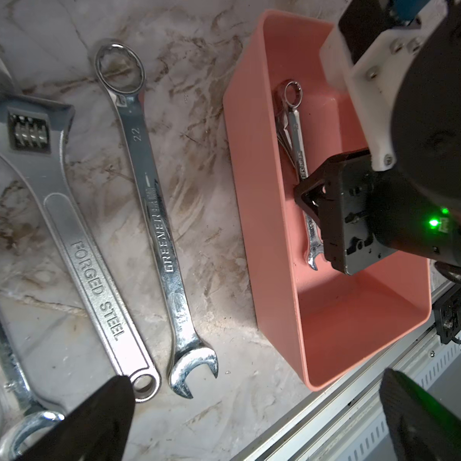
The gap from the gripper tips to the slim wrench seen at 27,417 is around eighteen centimetres.
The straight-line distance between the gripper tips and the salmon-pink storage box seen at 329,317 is nineteen centimetres.
